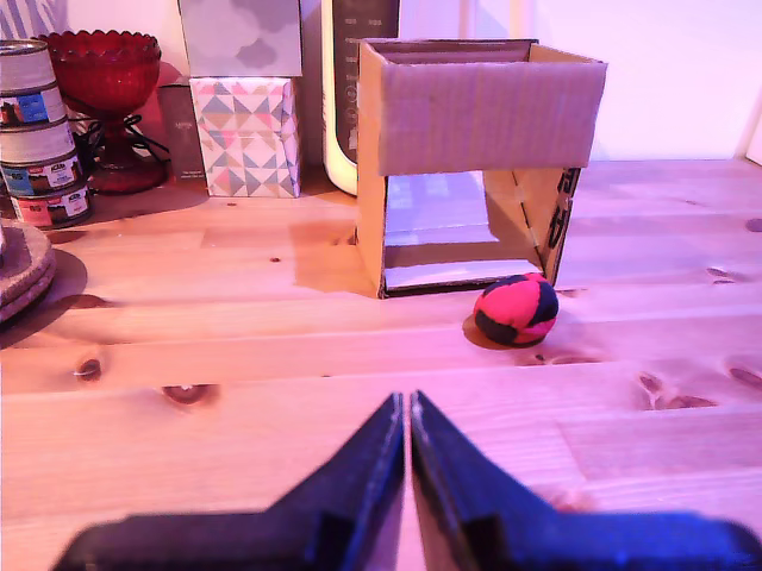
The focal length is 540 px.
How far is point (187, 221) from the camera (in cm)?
52.7
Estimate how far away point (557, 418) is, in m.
0.312
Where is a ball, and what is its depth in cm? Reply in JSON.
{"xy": [517, 309], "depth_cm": 35.3}
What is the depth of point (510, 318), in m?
0.354
